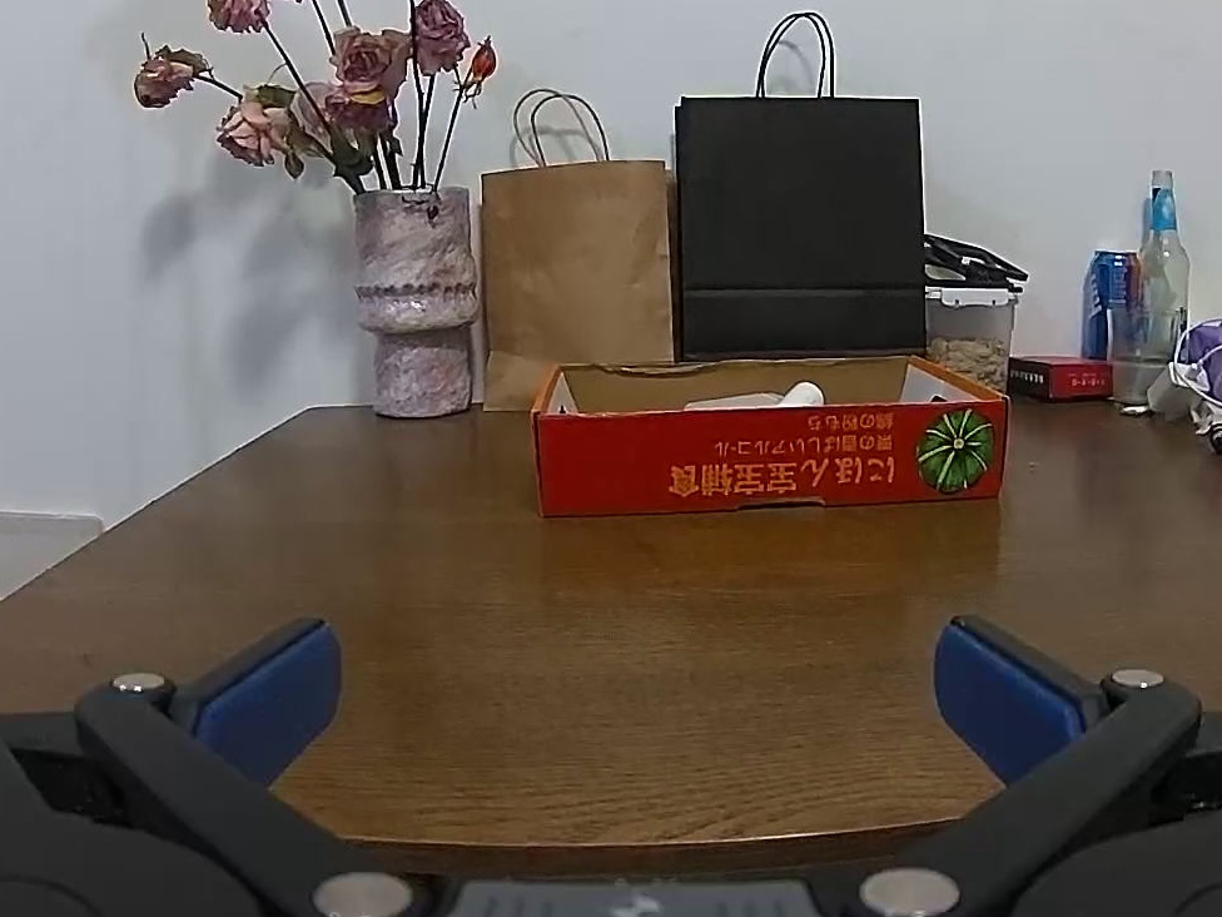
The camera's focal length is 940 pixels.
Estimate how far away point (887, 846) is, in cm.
27.5
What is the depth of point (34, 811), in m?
0.060
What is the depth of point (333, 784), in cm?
30.7
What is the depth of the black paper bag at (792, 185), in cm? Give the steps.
Actual size ≈ 25.2 cm
Edge pixels: (678, 187), (922, 184)
Apparent size = √((922 - 678)² + (187 - 184)²) = 244 px
Distance from the camera = focal length · actual size / apparent size = 940 · 25.2 / 244 = 97.1 cm
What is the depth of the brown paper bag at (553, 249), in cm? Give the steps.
Actual size ≈ 20.6 cm
Edge pixels: (481, 252), (669, 246)
Apparent size = √((669 - 481)² + (252 - 246)²) = 188 px
Distance from the camera = focal length · actual size / apparent size = 940 · 20.6 / 188 = 103.0 cm
